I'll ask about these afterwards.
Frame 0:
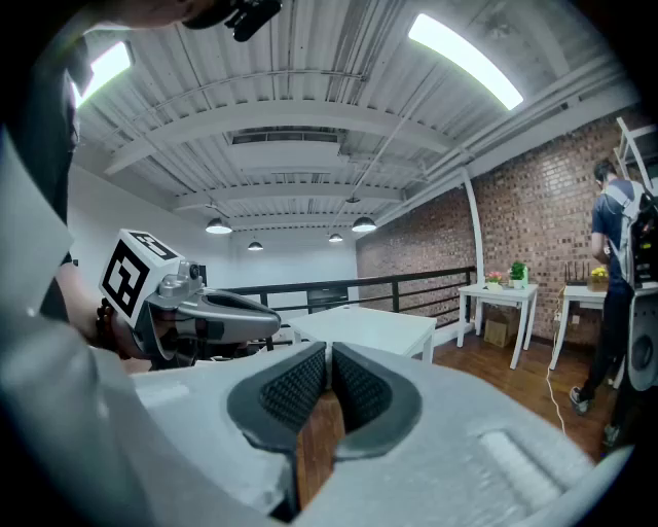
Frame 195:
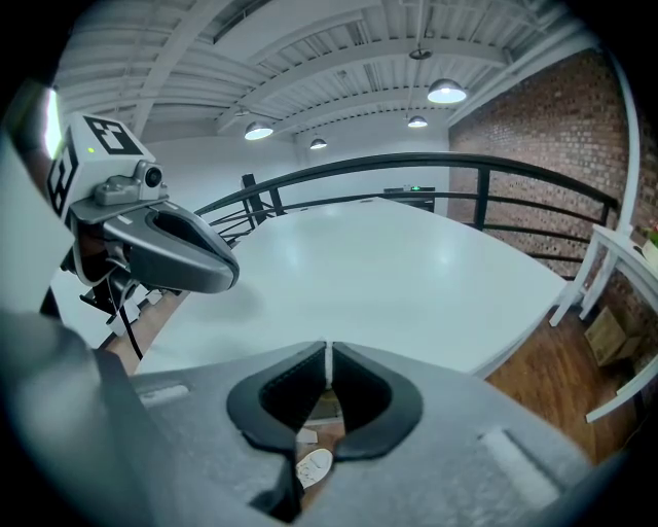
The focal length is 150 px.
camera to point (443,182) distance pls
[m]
4.44 m
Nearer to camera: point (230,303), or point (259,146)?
Point (230,303)
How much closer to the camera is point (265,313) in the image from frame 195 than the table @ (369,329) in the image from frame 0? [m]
0.66 m
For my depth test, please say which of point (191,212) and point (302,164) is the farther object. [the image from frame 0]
Point (191,212)
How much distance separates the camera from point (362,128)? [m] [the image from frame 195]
4.17 m
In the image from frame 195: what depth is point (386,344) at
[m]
0.12 m
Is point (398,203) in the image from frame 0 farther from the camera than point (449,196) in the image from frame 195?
Yes
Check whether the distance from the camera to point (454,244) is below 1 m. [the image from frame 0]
No
